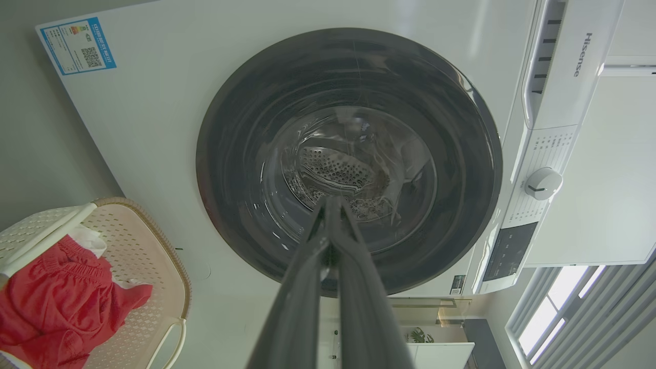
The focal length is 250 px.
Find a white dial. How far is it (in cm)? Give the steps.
Location: (542, 183)
Opposite edges: (534, 198), (552, 168)
Size in the image = √((552 - 534)² + (198 - 168)²) = 35 px
True size ≈ 5.8 cm
Distance = focal length · true size / size in the image = 250 · 5.8 / 35 = 41.4 cm
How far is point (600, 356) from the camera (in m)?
1.349
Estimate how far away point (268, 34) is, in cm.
31.8
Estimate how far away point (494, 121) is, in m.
0.320
